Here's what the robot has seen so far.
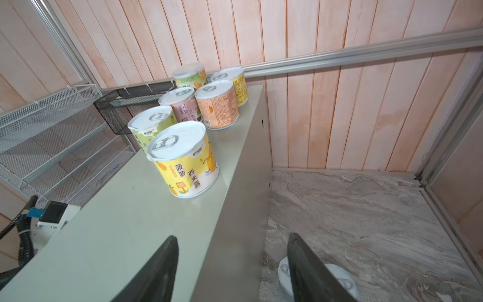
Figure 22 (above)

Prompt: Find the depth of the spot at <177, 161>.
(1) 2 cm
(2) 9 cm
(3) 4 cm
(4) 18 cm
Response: (4) 18 cm

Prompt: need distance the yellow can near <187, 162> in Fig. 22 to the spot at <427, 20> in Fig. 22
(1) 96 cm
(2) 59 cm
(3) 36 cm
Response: (2) 59 cm

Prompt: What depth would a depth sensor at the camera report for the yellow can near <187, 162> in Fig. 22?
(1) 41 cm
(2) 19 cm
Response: (2) 19 cm

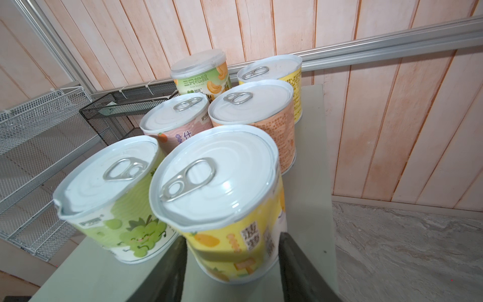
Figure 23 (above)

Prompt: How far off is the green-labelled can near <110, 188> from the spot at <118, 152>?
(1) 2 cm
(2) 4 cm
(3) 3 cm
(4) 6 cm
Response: (2) 4 cm

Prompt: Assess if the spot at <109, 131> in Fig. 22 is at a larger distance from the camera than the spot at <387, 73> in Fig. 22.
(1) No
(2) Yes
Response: (2) Yes

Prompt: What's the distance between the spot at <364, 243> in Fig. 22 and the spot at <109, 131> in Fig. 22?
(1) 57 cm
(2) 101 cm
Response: (2) 101 cm

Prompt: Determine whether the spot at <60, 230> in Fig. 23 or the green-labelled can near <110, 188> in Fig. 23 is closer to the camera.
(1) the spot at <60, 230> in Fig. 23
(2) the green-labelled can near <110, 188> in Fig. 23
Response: (2) the green-labelled can near <110, 188> in Fig. 23

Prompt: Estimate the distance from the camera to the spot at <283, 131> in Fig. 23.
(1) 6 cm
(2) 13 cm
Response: (2) 13 cm

